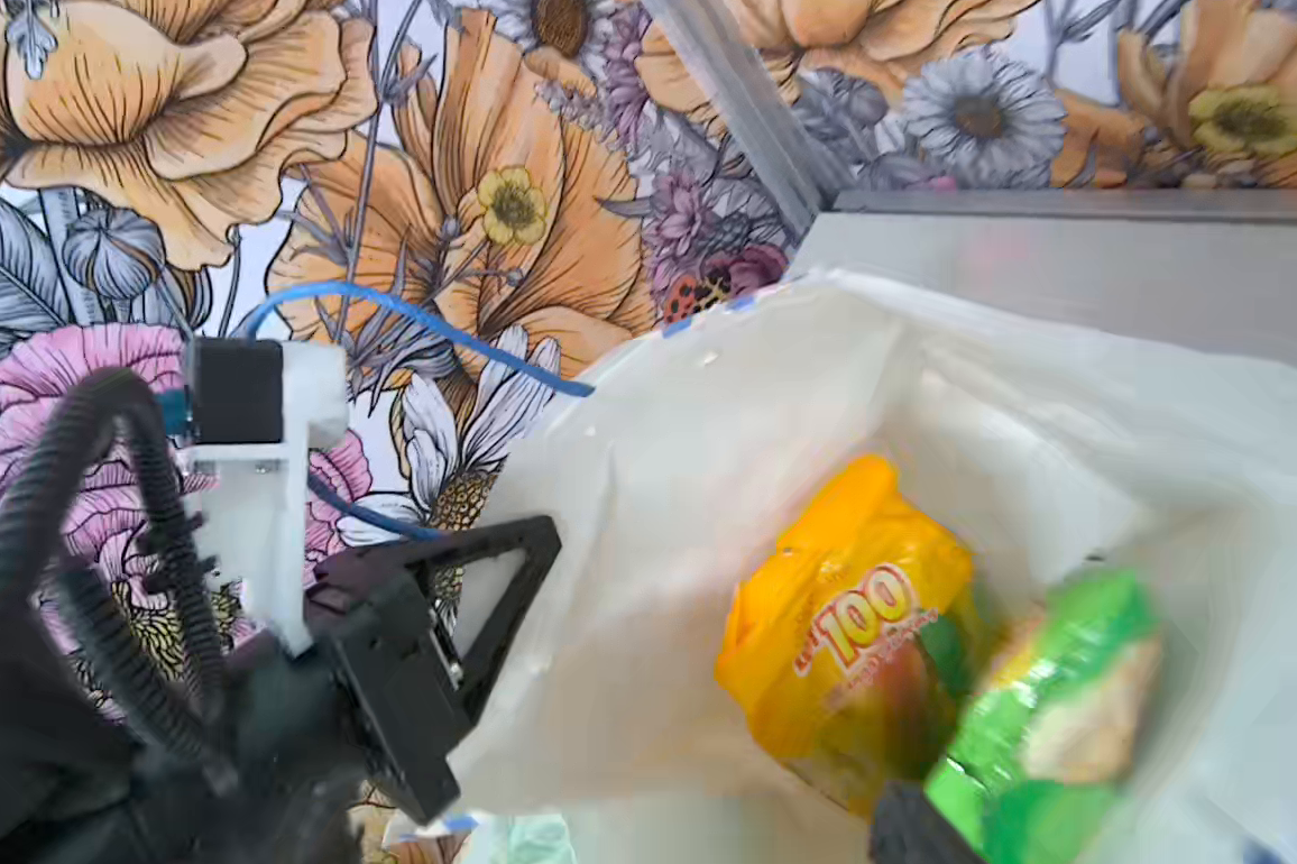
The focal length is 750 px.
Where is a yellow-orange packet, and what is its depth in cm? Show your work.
Pixel: (853, 641)
Endpoints: (770, 753), (953, 538)
Span in the image = sqrt((953 - 770)**2 + (753 - 538)**2) = 282 px
Actual span ~ 11.1 cm
Distance from the camera = focal length * actual span / span in the image = 750 * 11.1 / 282 = 29.5 cm
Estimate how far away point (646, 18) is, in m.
0.64
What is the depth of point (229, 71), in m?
0.47
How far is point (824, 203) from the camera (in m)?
0.77
